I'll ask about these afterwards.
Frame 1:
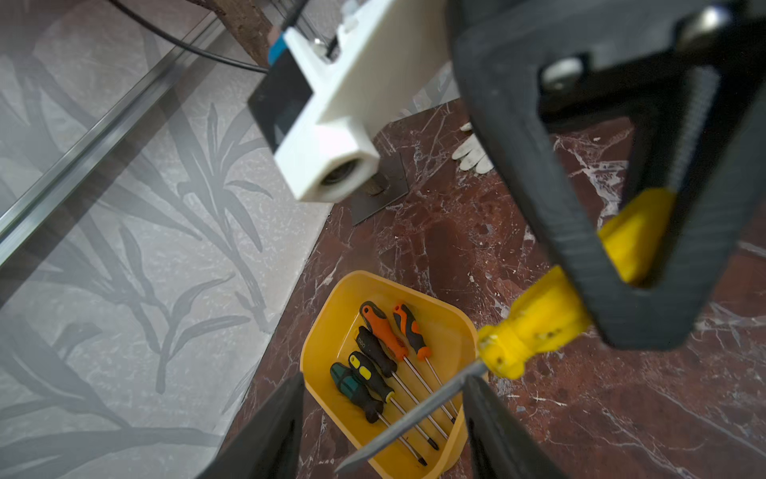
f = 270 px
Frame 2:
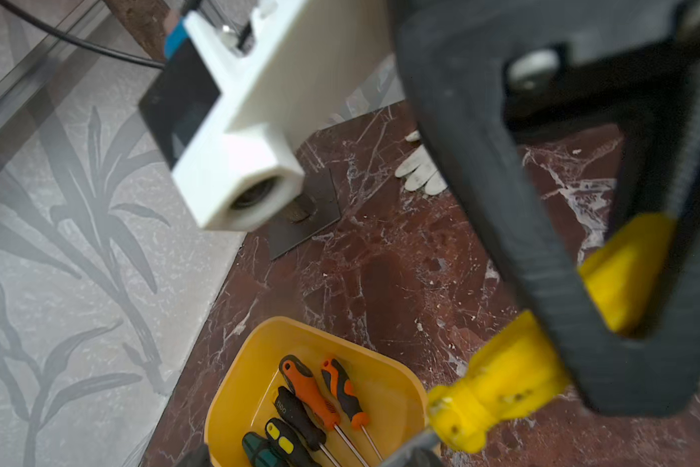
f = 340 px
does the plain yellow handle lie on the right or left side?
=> right
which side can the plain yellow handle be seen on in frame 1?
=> right
